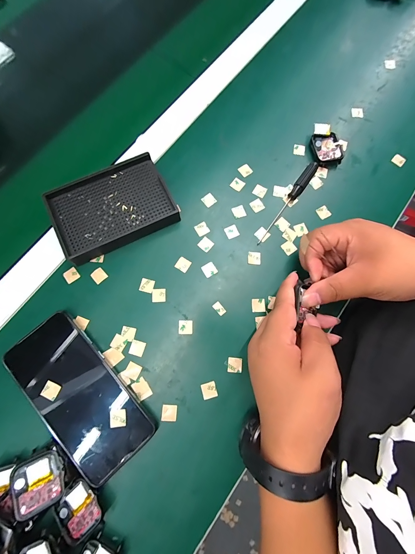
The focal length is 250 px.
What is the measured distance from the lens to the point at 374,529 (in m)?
0.16

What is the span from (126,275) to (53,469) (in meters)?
0.20

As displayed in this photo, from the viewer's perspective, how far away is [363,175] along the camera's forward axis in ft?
1.09

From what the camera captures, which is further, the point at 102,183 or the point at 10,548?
the point at 102,183

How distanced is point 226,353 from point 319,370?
10.6 cm

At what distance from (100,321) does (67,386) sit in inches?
2.81

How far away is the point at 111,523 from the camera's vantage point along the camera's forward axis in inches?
9.44

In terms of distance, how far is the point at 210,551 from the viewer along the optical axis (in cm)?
80.8

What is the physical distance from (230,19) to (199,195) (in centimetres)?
38.4

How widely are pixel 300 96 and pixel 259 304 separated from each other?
0.991ft

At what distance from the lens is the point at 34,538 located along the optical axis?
0.22 metres

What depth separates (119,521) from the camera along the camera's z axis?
0.24m

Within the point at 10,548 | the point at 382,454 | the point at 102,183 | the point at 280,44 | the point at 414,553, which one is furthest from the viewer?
the point at 280,44

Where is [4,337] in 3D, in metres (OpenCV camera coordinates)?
(-0.226, 0.068, 0.277)

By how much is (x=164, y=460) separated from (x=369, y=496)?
181mm

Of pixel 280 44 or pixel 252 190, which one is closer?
pixel 252 190

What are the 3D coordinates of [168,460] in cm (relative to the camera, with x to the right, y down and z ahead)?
(-4.0, 18.8, 25.5)

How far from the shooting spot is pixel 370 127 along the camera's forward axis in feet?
1.15

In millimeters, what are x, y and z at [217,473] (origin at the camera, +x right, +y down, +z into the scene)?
(10, 200, 253)

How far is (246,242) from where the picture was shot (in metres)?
0.31

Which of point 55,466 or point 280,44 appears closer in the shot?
point 55,466

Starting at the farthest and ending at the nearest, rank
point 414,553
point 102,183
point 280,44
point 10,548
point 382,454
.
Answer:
point 280,44
point 102,183
point 10,548
point 382,454
point 414,553

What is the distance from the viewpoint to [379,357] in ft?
0.77
